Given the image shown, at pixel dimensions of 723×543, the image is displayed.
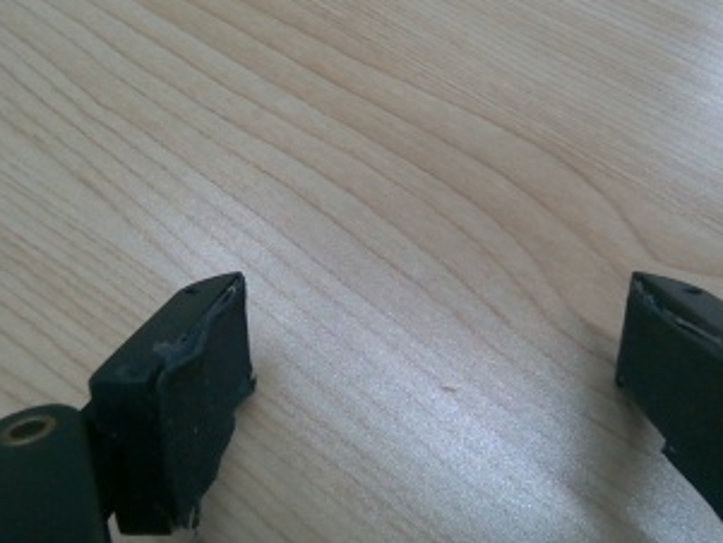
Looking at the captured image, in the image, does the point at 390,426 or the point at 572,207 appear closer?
the point at 390,426

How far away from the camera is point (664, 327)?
0.074 metres

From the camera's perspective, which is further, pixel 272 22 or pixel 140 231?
pixel 272 22

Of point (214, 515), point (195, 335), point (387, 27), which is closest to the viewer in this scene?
point (195, 335)

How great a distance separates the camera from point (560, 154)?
0.131 metres

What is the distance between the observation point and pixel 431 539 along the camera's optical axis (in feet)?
0.298

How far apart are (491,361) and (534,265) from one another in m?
0.026

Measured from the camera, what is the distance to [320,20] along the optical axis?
0.528 ft

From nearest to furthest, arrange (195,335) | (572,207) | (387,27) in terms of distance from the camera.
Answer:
(195,335), (572,207), (387,27)

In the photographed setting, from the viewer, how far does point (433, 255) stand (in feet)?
0.389

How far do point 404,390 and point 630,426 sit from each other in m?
0.044

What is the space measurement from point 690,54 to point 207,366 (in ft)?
0.520

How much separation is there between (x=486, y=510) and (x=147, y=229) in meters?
0.096

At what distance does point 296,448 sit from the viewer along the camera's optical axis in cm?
10.0

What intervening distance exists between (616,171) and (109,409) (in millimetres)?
122

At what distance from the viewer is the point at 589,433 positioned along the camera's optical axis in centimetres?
9.8

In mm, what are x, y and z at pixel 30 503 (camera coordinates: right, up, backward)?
(-31, -22, -51)

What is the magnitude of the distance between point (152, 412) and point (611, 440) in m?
0.082

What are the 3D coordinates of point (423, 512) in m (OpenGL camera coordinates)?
(0.011, -0.043, -0.093)

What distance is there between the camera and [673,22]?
154 mm

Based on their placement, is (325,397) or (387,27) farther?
(387,27)

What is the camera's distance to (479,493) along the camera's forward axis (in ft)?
0.308

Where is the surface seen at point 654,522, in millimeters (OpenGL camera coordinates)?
(52, -45, -90)
